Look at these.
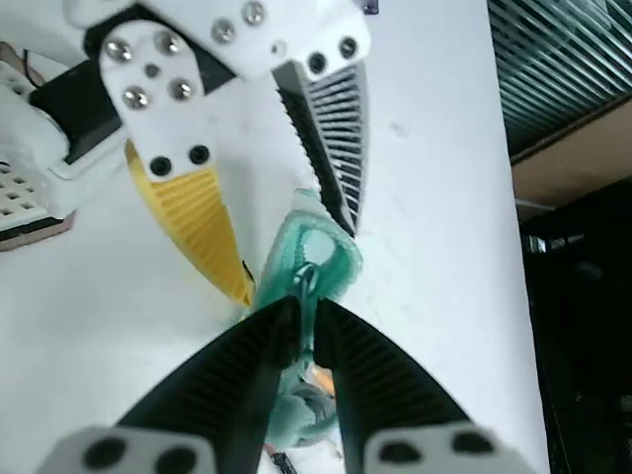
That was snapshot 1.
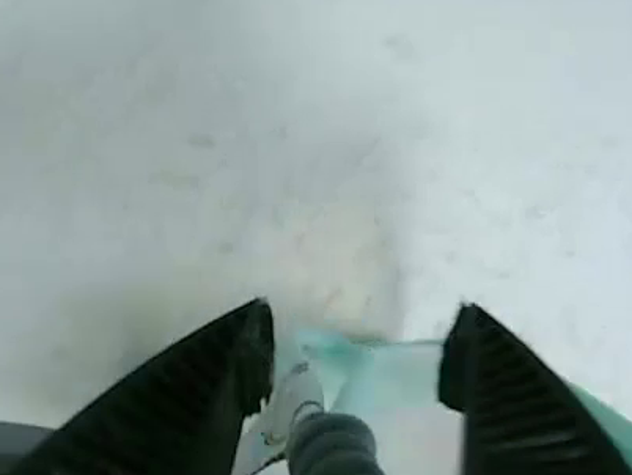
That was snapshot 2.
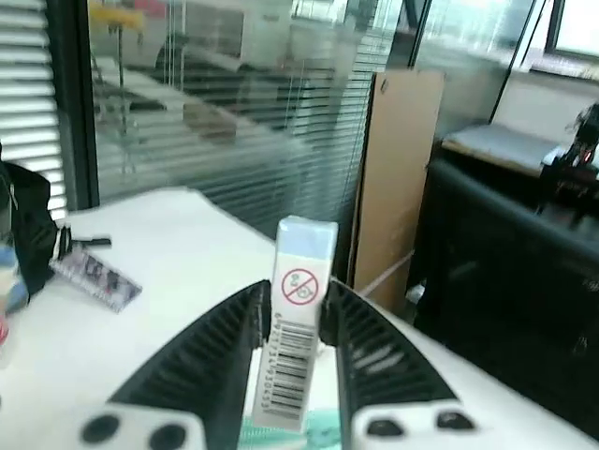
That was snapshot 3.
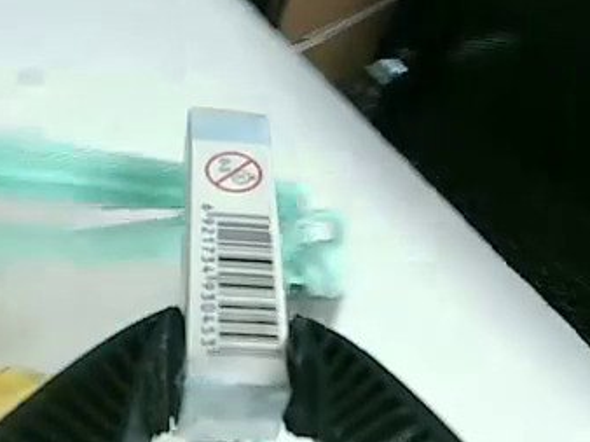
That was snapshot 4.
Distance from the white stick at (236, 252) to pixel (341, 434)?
52 mm.

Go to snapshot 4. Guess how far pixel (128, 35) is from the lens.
556 mm.

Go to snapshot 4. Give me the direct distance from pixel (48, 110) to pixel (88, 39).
80 mm.

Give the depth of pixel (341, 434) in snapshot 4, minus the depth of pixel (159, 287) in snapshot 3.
-465 mm.

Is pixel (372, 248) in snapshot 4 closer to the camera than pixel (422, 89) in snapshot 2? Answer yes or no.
No.

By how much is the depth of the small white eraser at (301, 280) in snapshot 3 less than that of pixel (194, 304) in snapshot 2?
183 mm.

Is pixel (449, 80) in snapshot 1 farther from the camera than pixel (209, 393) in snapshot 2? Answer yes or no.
Yes.

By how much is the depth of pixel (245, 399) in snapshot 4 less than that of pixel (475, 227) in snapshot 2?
206 mm.

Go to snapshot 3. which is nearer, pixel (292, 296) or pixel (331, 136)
Pixel (292, 296).

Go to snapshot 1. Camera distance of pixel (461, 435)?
78 mm.

